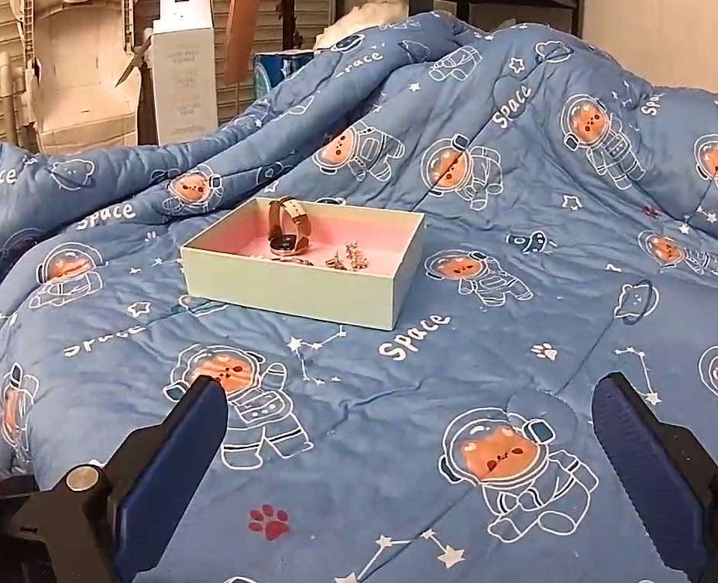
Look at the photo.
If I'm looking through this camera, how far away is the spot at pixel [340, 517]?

About 230mm.

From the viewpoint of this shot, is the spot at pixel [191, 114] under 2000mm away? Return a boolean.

True

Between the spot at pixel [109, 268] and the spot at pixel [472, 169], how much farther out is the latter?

About 123mm.

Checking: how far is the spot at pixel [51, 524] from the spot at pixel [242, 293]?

About 359mm.

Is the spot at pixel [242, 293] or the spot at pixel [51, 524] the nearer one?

The spot at pixel [51, 524].

